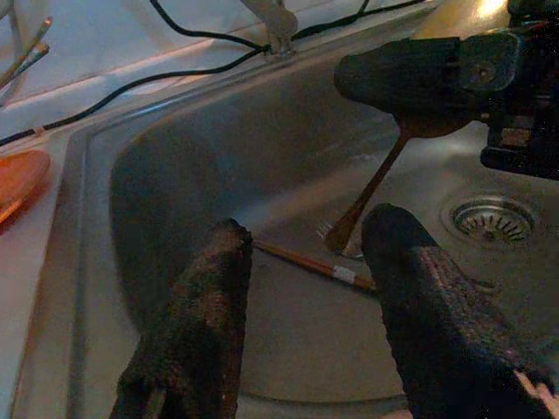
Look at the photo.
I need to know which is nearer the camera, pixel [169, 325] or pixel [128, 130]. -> pixel [169, 325]
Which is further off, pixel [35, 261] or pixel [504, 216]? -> pixel [504, 216]
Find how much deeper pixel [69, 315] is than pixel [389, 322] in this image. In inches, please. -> 3.2 in
